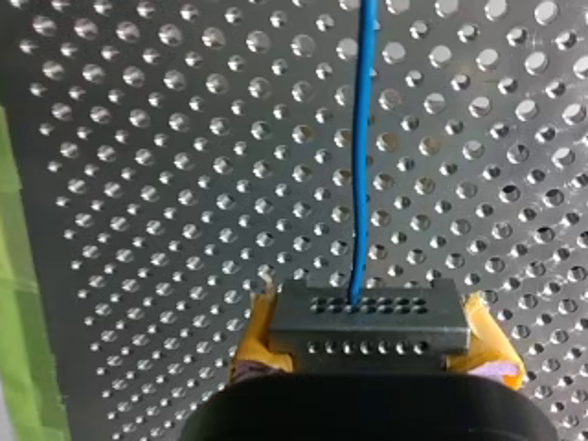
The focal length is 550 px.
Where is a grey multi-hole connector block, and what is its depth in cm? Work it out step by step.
Pixel: (394, 333)
Edges: (270, 327), (467, 324)
Apparent span = sqrt((467 - 270)**2 + (327 - 324)**2) = 197 px
Real span ~ 4.0 cm
Distance from the camera = focal length * real span / apparent span = 550 * 4.0 / 197 = 11.2 cm
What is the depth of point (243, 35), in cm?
24.3
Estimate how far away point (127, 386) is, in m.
0.358
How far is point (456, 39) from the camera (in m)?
0.232
